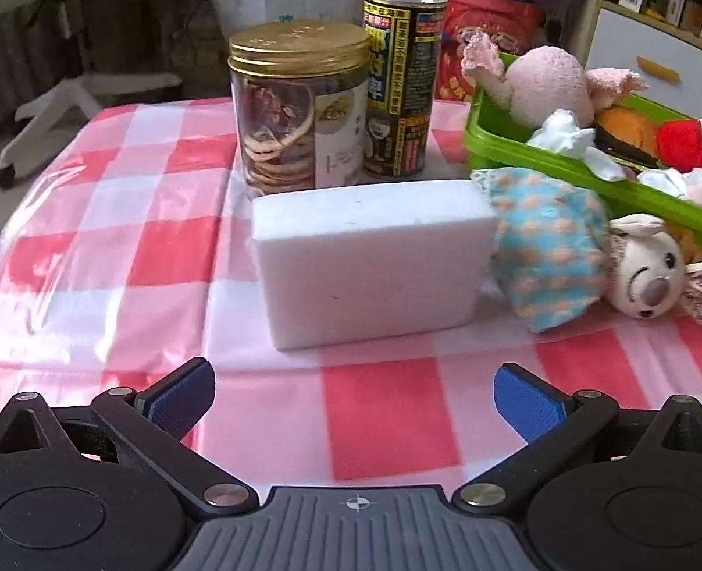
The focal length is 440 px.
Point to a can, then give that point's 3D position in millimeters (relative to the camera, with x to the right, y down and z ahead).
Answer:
(402, 82), at (32, -127, 250)

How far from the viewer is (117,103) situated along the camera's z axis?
3.476 ft

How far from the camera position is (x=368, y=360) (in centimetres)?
20.3

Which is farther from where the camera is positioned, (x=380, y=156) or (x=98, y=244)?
(x=380, y=156)

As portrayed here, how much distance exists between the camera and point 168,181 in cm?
29.2

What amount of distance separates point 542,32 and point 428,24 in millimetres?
1019

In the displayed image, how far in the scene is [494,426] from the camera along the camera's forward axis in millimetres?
181

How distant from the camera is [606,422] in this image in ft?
0.261

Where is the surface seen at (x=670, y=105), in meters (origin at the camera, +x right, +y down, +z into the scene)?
(0.791, -0.436, 0.790)

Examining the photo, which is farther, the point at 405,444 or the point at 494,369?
the point at 494,369

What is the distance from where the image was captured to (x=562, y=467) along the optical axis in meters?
0.069

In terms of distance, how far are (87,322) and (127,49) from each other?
1579 mm

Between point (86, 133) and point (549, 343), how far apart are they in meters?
0.428

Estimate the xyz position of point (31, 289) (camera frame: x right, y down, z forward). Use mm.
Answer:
(-201, 5, 220)

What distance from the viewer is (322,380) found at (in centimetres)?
19.4

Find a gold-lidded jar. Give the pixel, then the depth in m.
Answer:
[299,106], 0.217 m

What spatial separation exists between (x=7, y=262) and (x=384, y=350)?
26.3 centimetres

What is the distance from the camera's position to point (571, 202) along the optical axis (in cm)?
19.4

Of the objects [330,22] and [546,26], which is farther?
[546,26]
